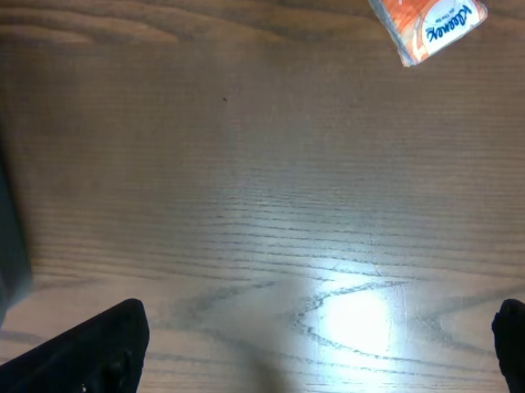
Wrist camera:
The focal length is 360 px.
(1) What's the remaining forward stroke to the snack bag seen at (426, 20) in centimetres? A rough figure will do. Digits only.
Solution: 17
(2) Give me the in-plane correction for aiming the gripper at the snack bag seen at (426, 20). I need it in centimetres. A rough figure will do.
Solution: right: 7 and up: 7
